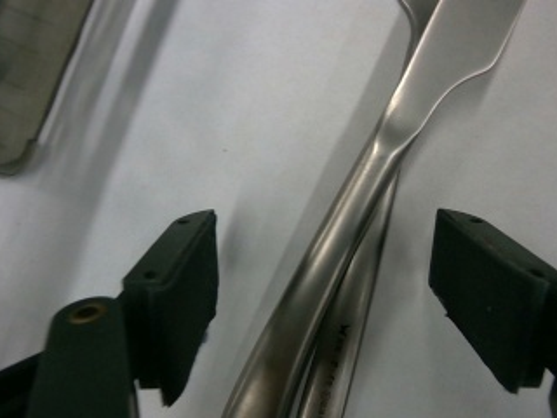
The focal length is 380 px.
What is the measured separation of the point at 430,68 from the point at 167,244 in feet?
0.28

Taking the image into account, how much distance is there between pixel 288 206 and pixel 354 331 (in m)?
0.04

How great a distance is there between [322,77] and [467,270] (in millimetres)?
70

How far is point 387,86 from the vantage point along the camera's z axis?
113 mm

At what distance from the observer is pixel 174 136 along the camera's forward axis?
4.62 inches

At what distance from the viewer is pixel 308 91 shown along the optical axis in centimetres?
11.4

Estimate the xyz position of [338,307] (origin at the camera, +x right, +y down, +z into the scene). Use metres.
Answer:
(0.018, 0.029, 0.109)

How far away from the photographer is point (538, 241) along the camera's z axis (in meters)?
0.11

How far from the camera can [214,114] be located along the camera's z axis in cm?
11.7

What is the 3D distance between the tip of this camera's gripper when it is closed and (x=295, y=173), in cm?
2.0

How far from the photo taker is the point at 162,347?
0.06m

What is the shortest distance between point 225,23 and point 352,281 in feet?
0.29

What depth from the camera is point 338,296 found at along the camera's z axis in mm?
109

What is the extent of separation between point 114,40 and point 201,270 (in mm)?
84

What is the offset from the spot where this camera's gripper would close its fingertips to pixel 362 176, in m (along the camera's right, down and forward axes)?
(0.009, -0.016, -0.004)

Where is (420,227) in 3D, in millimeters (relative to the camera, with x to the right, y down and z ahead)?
(42, 5, 111)

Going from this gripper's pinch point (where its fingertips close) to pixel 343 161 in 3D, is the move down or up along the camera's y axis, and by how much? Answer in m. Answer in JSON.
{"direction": "up", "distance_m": 0.021}

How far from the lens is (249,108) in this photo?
11.6 centimetres

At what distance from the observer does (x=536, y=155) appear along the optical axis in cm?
10.8

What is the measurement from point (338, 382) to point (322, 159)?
0.217 feet

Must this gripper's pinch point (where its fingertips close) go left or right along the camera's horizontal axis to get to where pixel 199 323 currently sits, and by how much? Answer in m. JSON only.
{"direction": "left", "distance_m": 0.032}

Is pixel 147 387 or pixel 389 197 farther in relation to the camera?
pixel 389 197

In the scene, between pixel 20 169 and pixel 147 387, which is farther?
pixel 20 169

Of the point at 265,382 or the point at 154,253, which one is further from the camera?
the point at 265,382

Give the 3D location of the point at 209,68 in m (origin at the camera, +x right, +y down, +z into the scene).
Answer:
(-0.021, -0.043, 0.117)
